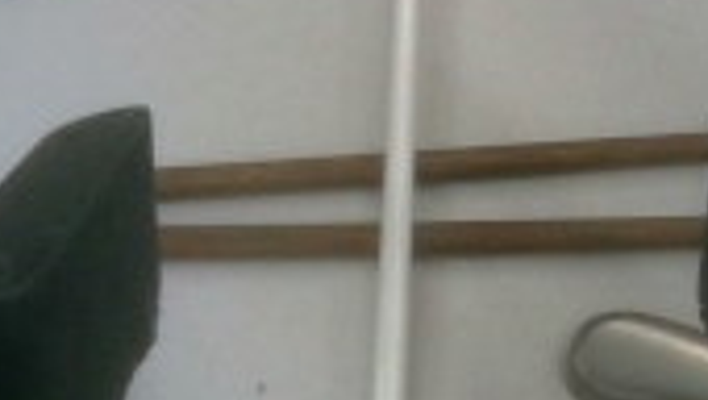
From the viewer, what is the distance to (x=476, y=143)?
0.196 meters

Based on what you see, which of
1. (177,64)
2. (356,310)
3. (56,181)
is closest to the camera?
(56,181)

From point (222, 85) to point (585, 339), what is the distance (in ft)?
0.324

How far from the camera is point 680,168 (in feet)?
0.615

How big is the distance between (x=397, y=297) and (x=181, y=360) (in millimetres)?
47

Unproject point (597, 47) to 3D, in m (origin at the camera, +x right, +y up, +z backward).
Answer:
(0.054, 0.034, -0.200)

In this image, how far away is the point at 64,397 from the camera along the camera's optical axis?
7.3 cm

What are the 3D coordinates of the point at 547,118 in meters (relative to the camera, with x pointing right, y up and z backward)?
(0.042, 0.018, -0.196)

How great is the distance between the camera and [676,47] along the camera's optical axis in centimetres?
19.7

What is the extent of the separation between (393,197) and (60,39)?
96mm

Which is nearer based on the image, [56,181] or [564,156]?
[56,181]

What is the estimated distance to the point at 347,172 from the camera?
195 millimetres

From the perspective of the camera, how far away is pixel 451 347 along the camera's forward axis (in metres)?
0.183

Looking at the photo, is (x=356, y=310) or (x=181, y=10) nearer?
(x=356, y=310)

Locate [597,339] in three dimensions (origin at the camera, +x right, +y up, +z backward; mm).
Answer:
(46, -26, -174)

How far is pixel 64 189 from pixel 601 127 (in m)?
0.138

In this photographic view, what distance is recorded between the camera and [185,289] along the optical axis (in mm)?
196

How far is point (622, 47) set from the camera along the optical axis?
0.199 meters

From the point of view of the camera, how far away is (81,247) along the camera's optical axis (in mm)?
76

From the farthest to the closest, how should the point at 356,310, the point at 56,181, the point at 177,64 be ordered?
the point at 177,64, the point at 356,310, the point at 56,181

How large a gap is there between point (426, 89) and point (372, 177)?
24mm

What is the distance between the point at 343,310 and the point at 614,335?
5.3 cm
